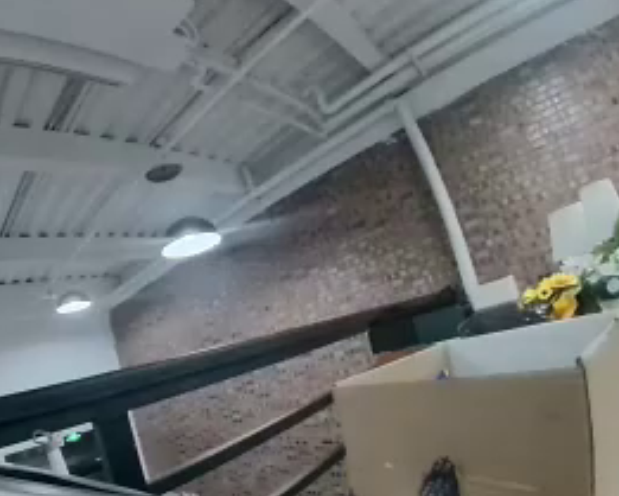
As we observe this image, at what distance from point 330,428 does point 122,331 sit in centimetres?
333.9

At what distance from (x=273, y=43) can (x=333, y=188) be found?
150.9cm

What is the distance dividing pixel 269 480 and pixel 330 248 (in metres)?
2.54

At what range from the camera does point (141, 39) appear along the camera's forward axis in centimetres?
172.5

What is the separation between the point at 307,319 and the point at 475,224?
5.544 ft

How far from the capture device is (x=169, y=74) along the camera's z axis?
7.920 feet

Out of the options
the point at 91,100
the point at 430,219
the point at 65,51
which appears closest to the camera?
the point at 65,51

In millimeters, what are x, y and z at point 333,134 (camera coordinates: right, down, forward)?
(232, -999, 3375)

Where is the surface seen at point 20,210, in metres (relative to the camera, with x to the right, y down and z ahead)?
(-2.614, -0.521, 2.697)

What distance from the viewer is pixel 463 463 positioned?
0.25 metres

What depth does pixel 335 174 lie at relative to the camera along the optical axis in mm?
3555

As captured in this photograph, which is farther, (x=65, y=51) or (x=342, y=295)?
(x=342, y=295)

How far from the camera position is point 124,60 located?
187.4 cm

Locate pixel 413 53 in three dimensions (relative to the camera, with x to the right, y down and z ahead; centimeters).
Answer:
(81.1, -140.7, 273.1)

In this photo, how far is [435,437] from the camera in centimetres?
26.5

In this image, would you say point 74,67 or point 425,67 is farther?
point 425,67

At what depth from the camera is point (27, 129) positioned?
210.9 centimetres

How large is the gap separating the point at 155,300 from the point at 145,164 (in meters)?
2.26

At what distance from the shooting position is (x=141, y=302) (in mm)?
4576

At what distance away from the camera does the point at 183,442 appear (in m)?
4.24

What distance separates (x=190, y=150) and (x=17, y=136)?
1.60 meters

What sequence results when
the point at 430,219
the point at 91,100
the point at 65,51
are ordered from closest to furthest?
the point at 65,51, the point at 91,100, the point at 430,219

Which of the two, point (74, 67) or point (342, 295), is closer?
point (74, 67)
